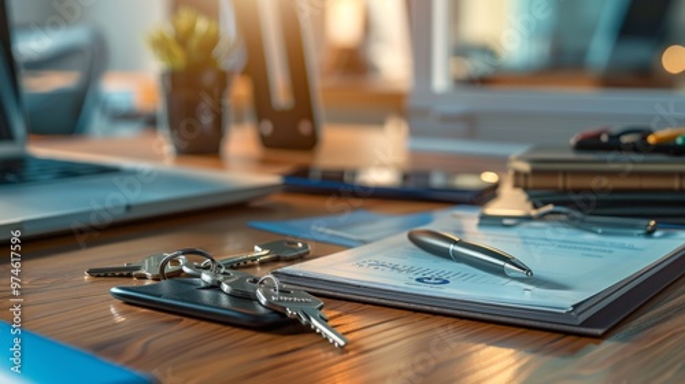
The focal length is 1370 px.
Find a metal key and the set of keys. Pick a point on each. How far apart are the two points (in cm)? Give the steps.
Metal key: at (139, 269), depth ≈ 77.0 cm
Set of keys: at (237, 281), depth ≈ 70.5 cm
Offset in the image plane ≈ 6.0 cm
Depth offset = 77.0 − 70.5 = 6.5 cm
Total distance = √(offset in the image plane² + depth offset²) = √(6.0² + 6.5²) = 8.8 cm
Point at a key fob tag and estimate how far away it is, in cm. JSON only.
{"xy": [200, 303], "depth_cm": 68.9}
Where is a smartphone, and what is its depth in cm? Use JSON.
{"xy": [396, 184], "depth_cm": 107.9}
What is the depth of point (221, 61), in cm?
138.4
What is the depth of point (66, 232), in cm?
88.3
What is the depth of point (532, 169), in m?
0.955
